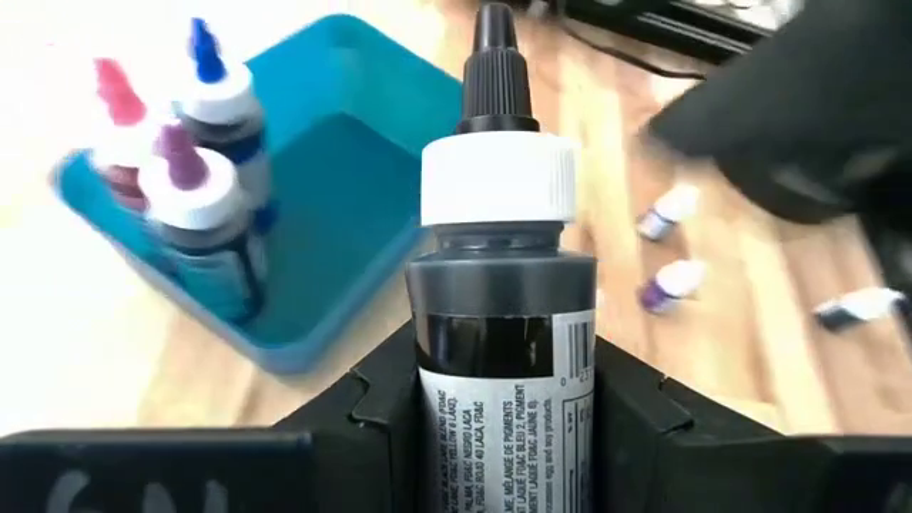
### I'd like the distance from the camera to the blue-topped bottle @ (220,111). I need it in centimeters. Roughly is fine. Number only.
18

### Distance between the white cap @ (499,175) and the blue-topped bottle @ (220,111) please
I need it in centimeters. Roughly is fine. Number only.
16

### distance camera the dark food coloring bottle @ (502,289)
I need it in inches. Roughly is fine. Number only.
3

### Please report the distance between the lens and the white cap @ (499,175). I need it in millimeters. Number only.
70

